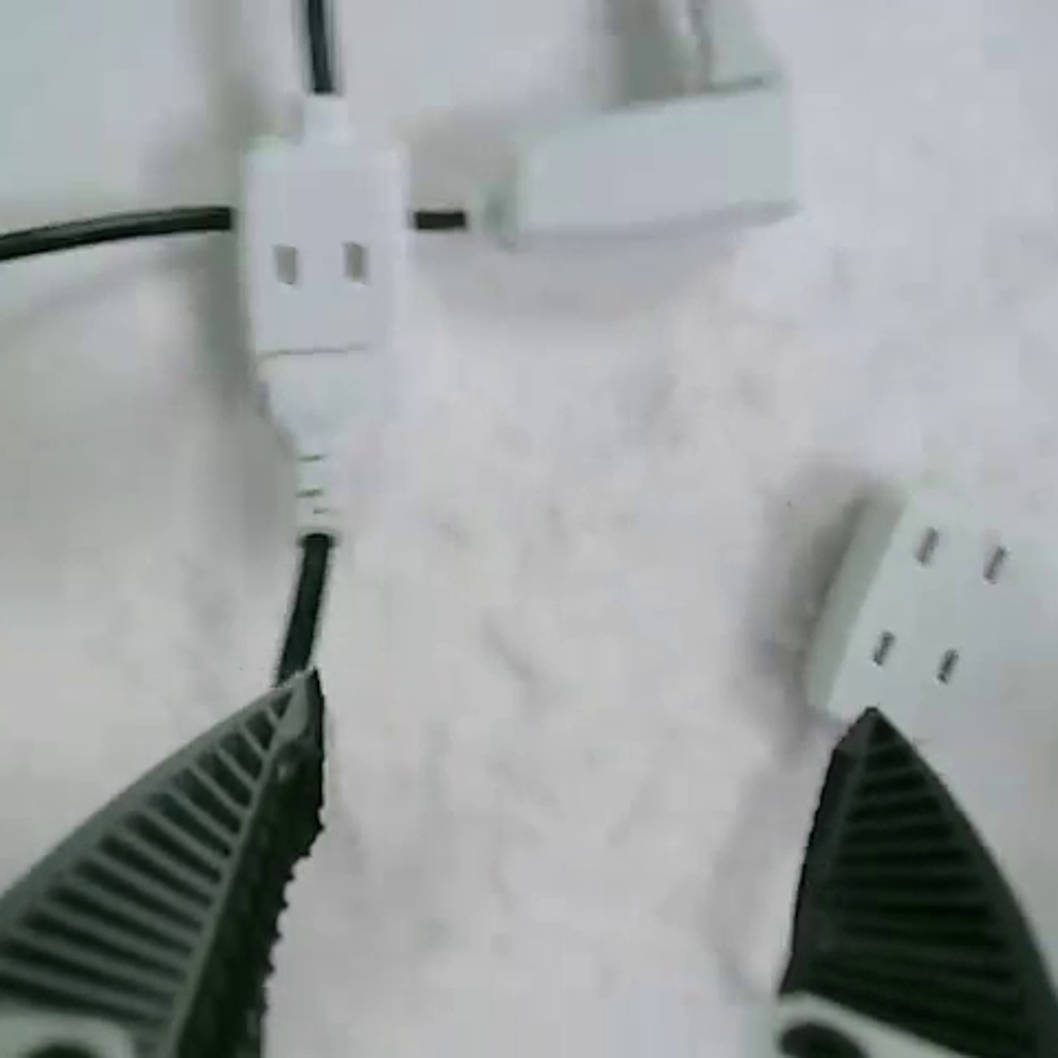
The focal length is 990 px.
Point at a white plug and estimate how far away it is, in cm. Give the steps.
Location: (322, 197)
Edge pixels: (324, 98), (324, 530)
Apparent span = 530 - 98 = 432 px
Physical span ≈ 7.7 cm
Distance = focal length * physical span / apparent span = 990 * 7.7 / 432 = 17.6 cm
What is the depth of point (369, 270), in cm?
17.1
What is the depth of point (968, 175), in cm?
18.6
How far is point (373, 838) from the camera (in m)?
0.228
